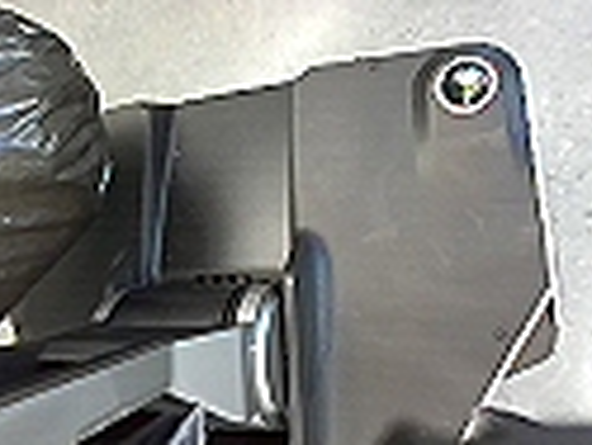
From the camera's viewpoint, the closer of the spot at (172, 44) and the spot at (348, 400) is the spot at (348, 400).
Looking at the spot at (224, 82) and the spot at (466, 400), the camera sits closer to the spot at (466, 400).
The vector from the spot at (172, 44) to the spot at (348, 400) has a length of seventy-three centimetres.
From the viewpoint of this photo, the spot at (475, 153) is thirty-nine centimetres away.
